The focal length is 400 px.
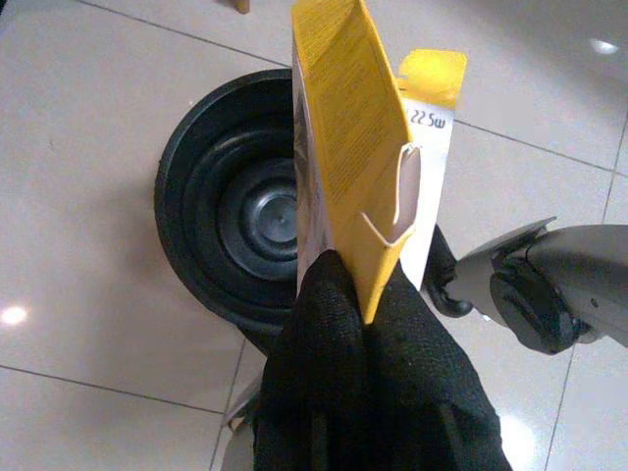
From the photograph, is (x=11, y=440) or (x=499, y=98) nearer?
(x=11, y=440)

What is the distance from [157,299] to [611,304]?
52.9 centimetres

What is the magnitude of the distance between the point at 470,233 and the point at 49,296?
0.644 metres

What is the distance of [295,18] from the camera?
163mm

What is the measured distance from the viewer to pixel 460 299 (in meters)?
0.588

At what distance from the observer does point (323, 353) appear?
6.0 cm

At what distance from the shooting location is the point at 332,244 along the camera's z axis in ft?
0.319

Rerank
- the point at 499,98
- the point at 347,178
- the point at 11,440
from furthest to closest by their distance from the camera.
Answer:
the point at 499,98, the point at 11,440, the point at 347,178

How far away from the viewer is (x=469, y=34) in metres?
0.657

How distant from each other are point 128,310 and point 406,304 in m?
0.581

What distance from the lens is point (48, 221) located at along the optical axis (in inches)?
21.55

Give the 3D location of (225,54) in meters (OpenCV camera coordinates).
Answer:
(-0.138, -0.266, 0.580)

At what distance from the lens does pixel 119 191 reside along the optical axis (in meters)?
0.562

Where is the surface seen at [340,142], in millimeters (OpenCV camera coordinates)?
(6, -25, 108)

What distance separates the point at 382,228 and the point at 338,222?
2.7 centimetres

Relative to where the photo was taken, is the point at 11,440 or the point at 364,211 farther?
the point at 11,440

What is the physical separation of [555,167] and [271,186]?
1.661ft

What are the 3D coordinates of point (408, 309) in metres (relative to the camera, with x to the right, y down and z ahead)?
(0.015, 0.013, 0.067)

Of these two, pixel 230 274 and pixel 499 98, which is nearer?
pixel 230 274

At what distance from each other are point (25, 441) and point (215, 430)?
258 mm

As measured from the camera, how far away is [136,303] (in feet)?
1.849

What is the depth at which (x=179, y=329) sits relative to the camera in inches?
22.50

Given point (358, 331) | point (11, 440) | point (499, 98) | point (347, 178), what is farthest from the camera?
point (499, 98)
